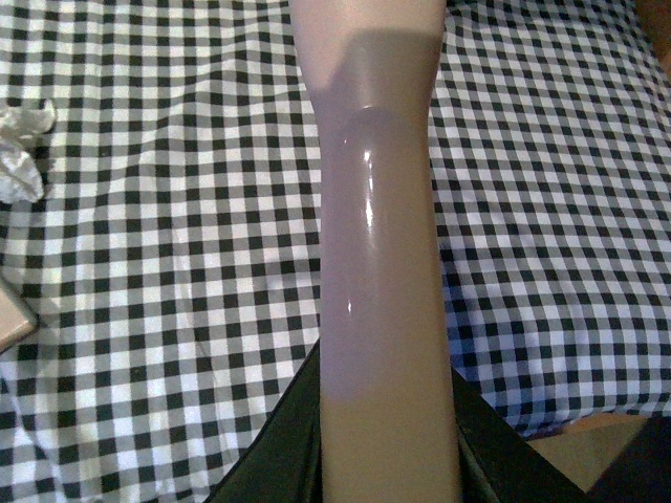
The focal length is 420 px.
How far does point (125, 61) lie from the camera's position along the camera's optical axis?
1.090 ft

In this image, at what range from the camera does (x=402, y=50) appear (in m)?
0.09

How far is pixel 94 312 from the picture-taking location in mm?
268

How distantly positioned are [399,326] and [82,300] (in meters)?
0.26

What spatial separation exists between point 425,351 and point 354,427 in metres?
0.02

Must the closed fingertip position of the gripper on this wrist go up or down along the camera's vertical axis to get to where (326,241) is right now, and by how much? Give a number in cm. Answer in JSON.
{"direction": "up", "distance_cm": 2.5}

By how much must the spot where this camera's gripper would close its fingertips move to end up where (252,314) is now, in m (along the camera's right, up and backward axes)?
(-0.065, -0.018, -0.188)

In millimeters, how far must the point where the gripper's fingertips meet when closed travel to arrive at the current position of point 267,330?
196

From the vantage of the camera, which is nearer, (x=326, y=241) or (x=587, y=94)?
(x=326, y=241)

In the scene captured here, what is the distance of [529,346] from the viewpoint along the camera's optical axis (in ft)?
1.06

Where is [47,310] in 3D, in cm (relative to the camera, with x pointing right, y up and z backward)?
(-18.3, -3.4, -26.2)

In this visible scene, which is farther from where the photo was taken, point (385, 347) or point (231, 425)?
point (231, 425)

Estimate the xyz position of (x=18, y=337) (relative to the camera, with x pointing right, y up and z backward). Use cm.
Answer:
(-18.7, -4.8, -24.4)

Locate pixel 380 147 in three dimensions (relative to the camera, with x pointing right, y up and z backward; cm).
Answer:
(0.9, 2.1, -8.1)

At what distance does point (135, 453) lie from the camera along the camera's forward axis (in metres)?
0.25

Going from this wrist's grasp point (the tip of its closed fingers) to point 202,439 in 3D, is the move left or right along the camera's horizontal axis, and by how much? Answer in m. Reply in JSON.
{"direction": "left", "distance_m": 0.090}

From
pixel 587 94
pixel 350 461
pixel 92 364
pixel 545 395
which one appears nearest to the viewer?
pixel 350 461

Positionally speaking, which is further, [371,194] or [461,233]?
[461,233]

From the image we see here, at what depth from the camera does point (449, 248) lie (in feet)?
1.10

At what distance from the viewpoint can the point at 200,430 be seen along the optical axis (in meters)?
0.26

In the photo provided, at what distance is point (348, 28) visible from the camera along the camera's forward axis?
0.290ft

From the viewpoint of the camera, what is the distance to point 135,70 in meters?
0.33

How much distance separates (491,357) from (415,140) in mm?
272

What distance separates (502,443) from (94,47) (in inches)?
15.58

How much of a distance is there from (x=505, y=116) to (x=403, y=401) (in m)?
0.40

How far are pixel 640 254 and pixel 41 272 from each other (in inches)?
18.91

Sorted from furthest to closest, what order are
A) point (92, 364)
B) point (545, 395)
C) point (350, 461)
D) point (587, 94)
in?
point (587, 94), point (545, 395), point (92, 364), point (350, 461)
